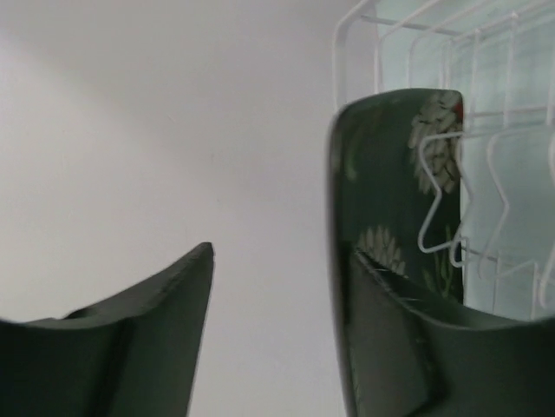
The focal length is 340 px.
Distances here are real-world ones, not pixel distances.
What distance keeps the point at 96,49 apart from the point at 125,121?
84mm

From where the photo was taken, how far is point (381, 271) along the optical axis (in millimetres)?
106

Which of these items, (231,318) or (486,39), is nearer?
(486,39)

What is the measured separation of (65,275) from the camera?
13.60 inches

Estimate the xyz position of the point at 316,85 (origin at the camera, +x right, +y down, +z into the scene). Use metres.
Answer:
(0.044, -0.145, 0.425)

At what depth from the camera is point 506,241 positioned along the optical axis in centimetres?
25.0

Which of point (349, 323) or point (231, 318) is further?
point (231, 318)

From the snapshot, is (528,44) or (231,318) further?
(231,318)

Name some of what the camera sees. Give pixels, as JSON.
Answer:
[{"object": "black square floral plate", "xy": [395, 174]}]

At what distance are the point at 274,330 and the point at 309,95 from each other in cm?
29.1

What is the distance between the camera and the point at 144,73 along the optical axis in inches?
14.92

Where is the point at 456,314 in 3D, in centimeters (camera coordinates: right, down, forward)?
(3.8, 2.5, 7.1)

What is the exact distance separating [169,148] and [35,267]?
0.187m

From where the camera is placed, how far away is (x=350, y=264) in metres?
0.131

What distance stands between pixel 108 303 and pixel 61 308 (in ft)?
1.096

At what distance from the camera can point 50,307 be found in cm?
34.0

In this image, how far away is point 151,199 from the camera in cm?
37.1

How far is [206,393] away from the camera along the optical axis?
368 millimetres
